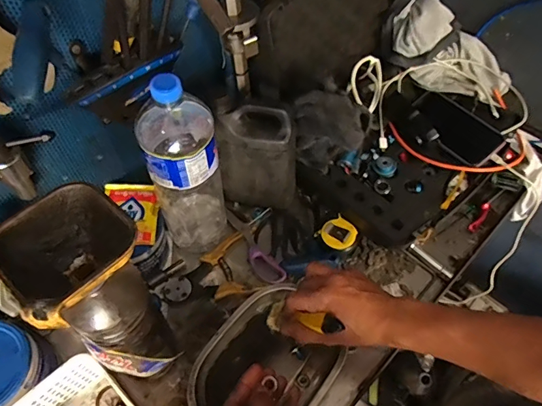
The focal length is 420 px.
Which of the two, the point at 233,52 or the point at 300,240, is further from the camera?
the point at 300,240

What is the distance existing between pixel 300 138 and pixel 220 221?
0.593 ft

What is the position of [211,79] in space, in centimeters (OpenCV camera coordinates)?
(-8.3, -17.4, 59.7)

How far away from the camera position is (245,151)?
60.4cm

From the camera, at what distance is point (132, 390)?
1.801 ft

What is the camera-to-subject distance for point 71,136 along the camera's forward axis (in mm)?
511

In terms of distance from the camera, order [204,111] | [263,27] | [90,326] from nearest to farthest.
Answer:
1. [90,326]
2. [204,111]
3. [263,27]

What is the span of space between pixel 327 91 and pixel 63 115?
0.344 meters

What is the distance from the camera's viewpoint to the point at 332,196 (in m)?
0.669

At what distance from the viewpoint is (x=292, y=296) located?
0.517m

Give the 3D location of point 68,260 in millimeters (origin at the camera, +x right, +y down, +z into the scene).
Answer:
(-168, 47, 352)

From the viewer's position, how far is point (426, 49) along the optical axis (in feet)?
2.397

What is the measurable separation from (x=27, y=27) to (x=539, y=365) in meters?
0.541

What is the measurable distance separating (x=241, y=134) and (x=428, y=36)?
38.8 cm

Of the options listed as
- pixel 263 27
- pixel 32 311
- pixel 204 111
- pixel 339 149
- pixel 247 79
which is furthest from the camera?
pixel 339 149

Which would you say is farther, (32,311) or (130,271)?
(130,271)

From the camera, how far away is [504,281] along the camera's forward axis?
1048mm

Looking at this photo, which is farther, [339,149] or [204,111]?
[339,149]

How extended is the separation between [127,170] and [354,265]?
363mm

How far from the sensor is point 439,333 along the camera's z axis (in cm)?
45.4

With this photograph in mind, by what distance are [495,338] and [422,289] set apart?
0.198m

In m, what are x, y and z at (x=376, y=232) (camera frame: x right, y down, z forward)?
(0.156, 0.044, 0.626)

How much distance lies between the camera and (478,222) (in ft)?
2.210
